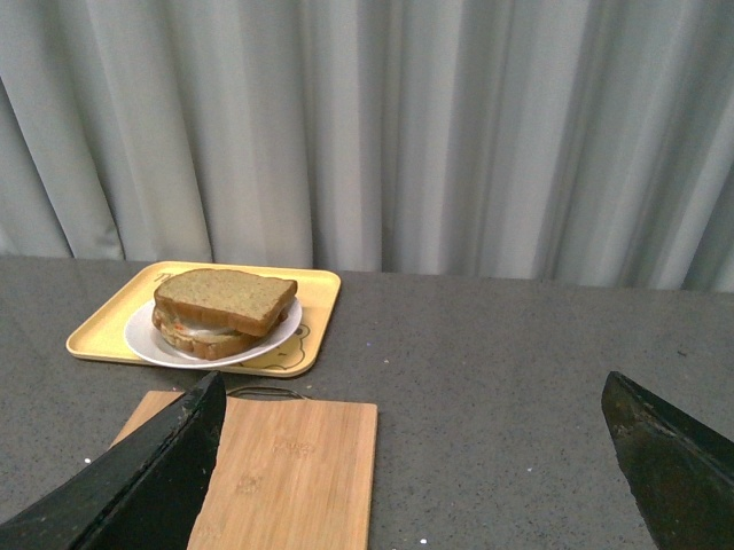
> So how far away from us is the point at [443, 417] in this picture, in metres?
Approx. 0.46 metres
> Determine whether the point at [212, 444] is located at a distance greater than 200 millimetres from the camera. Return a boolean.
False
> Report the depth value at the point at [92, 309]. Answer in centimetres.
Approx. 63 centimetres
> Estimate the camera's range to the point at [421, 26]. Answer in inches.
Approx. 22 inches
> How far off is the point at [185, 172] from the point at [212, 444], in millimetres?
Approx. 636 millimetres
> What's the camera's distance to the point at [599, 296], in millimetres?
Approx. 663 millimetres
